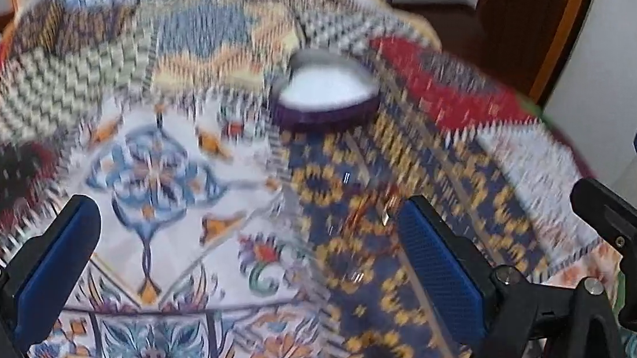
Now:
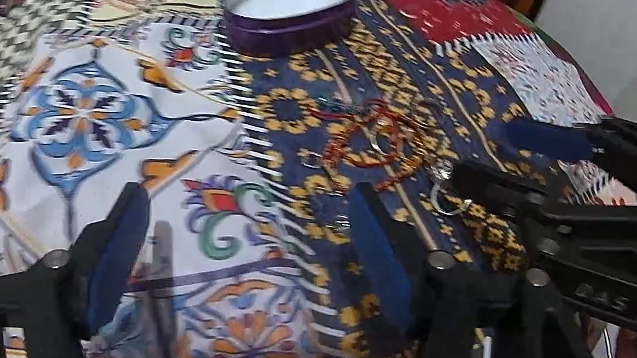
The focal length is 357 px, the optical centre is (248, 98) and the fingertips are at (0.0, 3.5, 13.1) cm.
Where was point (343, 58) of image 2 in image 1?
[367, 141]
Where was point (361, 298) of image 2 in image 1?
[362, 333]
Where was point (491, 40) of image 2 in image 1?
[495, 127]
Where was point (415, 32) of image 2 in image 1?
[429, 122]
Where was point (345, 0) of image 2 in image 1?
[372, 95]
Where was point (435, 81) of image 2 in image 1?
[442, 165]
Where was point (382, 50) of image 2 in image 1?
[400, 136]
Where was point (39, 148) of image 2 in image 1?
[119, 198]
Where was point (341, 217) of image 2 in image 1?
[352, 272]
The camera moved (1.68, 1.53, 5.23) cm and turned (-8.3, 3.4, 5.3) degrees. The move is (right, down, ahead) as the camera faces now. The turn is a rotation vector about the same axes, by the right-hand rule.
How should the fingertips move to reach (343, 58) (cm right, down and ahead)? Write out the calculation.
In image 1: (367, 141)
Lens distortion: too large to triangulate
Depth by eye ≈ 25.1 cm
Right of the camera = (x - centre x) * depth / focal length = (343 - 248) * 25.1 / 357 = 6.7 cm
Down from the camera = (y - centre y) * depth / focal length = (58 - 98) * 25.1 / 357 = -2.8 cm
From the fingertips = (right, down, depth) - fingertips = (6.7, -2.8, 25.1) - (0.0, 3.5, 13.1) = (6.7, -6.3, 12.0) cm
Is that point where the fingertips would close? no
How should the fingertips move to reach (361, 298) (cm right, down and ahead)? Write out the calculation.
In image 1: (362, 333)
Lens distortion: too large to triangulate
Depth by eye ≈ 12.9 cm
Right of the camera ≈ 4.8 cm
Down from the camera ≈ 8.6 cm
From the fingertips = (right, down, depth) - fingertips = (4.8, 8.6, 12.9) - (0.0, 3.5, 13.1) = (4.8, 5.1, -0.2) cm
Is that point where the fingertips would close? no
